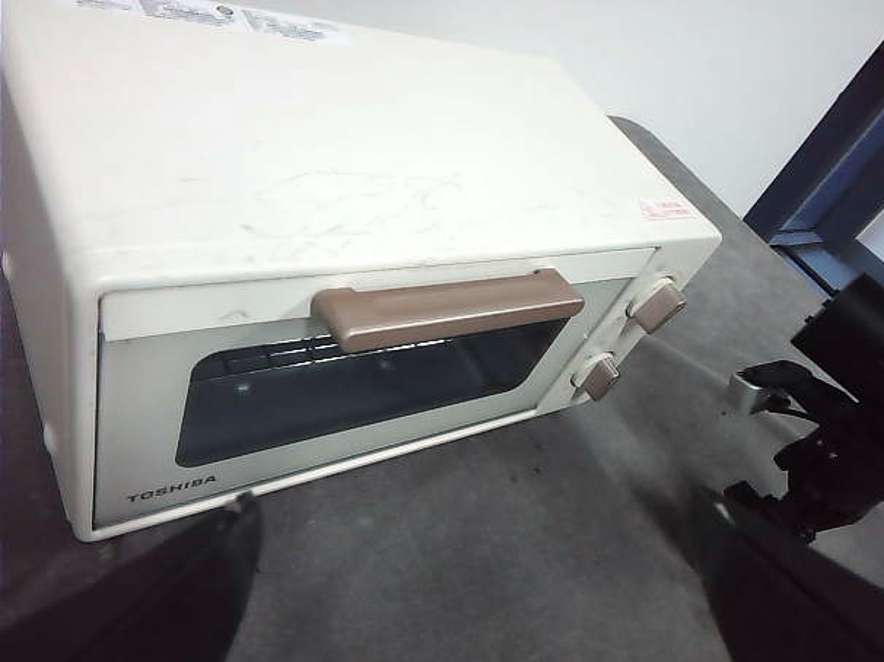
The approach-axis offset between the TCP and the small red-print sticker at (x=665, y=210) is 11.7 inches.
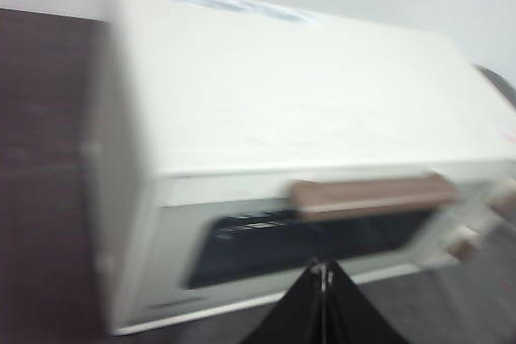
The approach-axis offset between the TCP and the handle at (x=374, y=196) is 6.6 inches.
